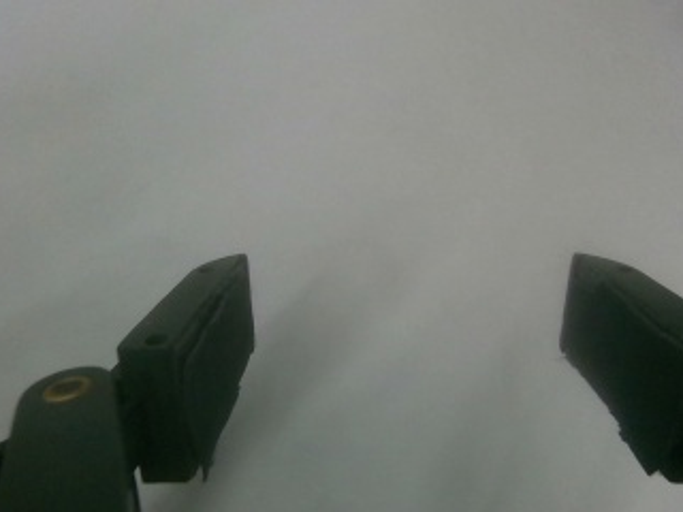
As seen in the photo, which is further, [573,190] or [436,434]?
[573,190]

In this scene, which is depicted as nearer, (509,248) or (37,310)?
(37,310)

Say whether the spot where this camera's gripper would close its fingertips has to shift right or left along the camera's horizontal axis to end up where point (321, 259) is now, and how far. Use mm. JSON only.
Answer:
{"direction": "left", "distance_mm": 21}

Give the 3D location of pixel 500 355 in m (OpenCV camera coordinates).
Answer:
(0.053, 0.033, 0.153)

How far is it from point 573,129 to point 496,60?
0.045m

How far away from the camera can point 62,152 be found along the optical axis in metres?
0.144

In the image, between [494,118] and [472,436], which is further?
[494,118]

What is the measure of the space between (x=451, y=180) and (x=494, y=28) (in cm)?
8.8

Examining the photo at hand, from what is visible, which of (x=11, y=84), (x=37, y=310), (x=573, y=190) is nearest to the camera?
(x=37, y=310)

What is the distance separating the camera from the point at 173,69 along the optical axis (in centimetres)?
16.3

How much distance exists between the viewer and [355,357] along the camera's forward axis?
142 mm

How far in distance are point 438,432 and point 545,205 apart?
0.098 meters

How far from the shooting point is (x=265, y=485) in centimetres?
12.4

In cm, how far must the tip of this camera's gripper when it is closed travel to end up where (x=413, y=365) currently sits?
4.3

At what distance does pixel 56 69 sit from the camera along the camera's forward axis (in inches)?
6.04

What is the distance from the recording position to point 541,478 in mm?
141

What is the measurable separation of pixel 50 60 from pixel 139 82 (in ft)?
0.091

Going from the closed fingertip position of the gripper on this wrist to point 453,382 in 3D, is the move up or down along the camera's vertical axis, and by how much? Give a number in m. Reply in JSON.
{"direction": "down", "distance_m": 0.033}

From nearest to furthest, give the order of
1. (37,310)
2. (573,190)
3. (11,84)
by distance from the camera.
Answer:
(37,310), (11,84), (573,190)

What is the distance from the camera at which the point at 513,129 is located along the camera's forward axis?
0.189 m

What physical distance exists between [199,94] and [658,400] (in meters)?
0.156

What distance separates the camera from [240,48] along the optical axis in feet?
0.566

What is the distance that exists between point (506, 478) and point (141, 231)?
0.439 ft

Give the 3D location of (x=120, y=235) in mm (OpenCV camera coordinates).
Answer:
(-65, -6, 139)

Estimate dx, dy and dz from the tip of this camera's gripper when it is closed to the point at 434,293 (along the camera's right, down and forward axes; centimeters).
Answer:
(1.7, 0.5, 4.2)

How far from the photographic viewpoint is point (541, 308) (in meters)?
0.162

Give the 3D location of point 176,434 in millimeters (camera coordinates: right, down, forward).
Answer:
(-24, 26, 69)
